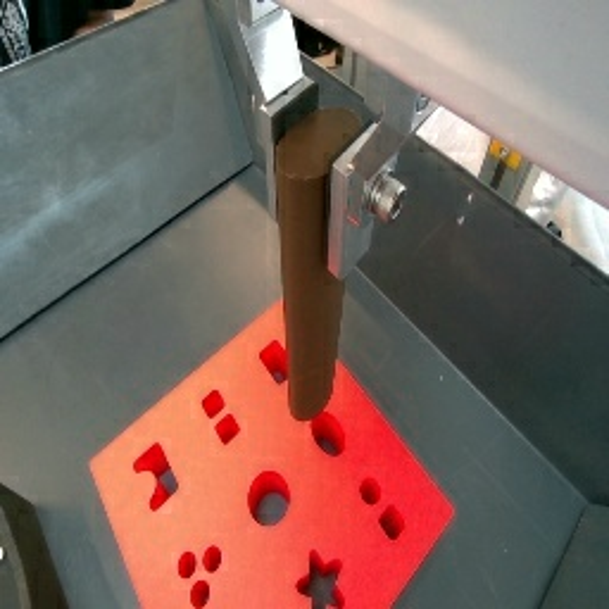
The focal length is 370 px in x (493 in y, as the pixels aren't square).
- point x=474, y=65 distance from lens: 7 centimetres
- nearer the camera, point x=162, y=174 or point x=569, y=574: point x=569, y=574
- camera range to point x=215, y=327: 45 centimetres
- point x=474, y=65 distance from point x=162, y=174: 52 centimetres
